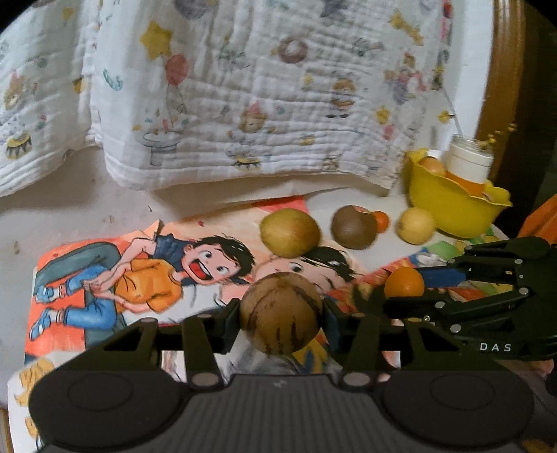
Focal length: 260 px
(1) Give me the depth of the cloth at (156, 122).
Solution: 167 mm
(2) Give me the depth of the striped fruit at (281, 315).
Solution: 124 mm
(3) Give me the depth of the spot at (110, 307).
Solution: 198 mm
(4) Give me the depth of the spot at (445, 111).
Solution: 364 mm
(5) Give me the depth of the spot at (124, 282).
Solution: 227 mm
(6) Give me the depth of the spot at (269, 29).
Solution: 192 mm
